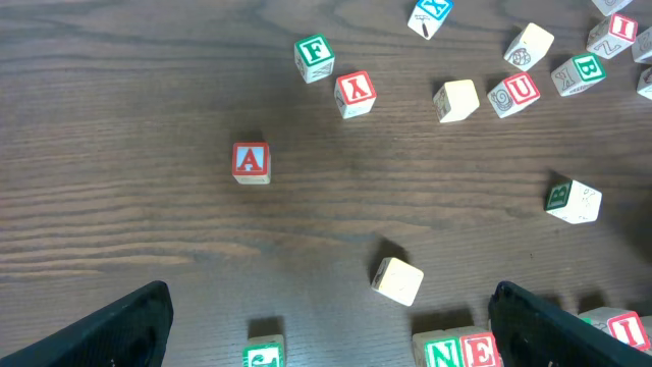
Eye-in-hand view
What's the minimum gripper opening that fits around the block near column 531, row 45?
roughly 35 millimetres
The block near column 531, row 45 is how far from the green-lettered cube near column 574, row 199?
roughly 164 millimetres
Guess how far the block near column 531, row 45 is from the lens.
roughly 341 millimetres
